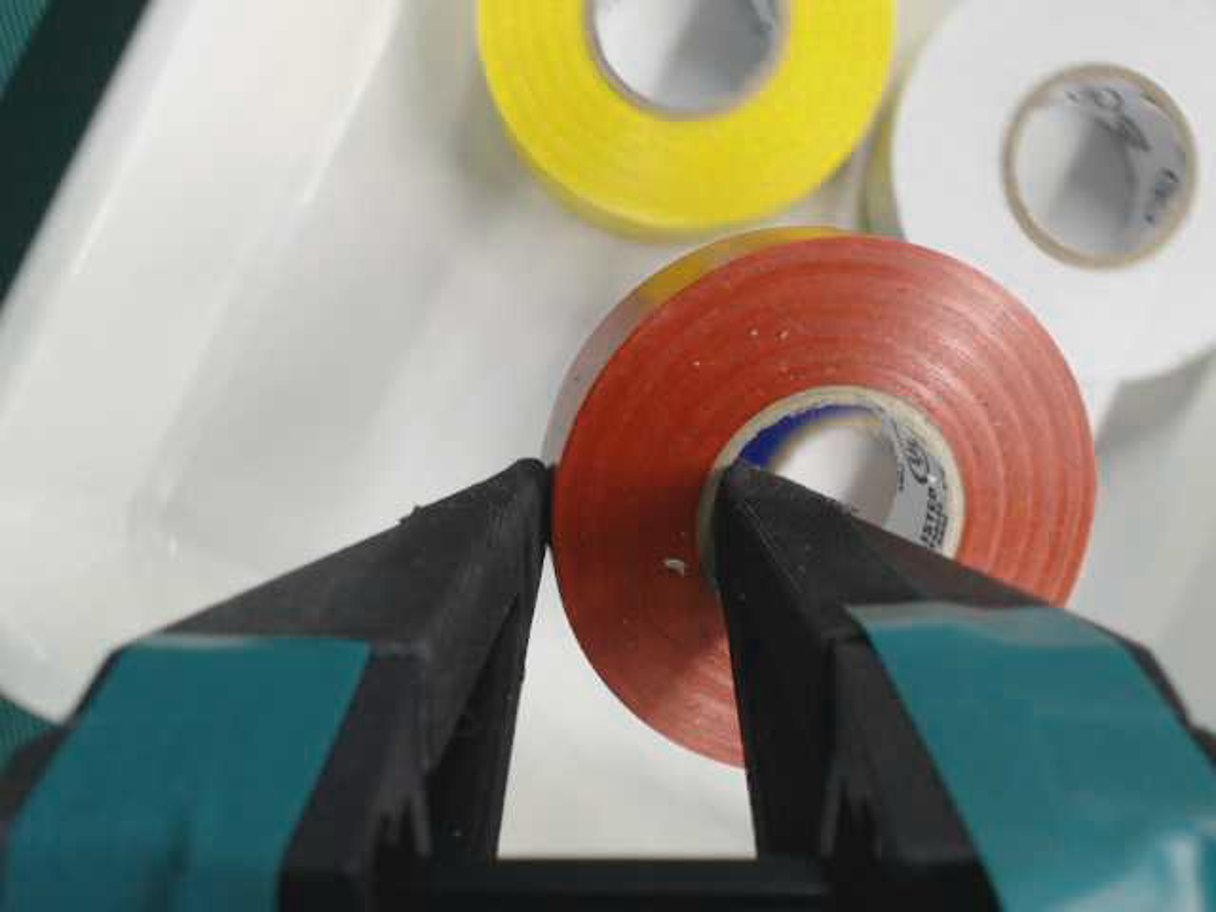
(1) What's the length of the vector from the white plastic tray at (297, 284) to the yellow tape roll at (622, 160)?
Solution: 0.068 m
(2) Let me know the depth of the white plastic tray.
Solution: 0.233 m
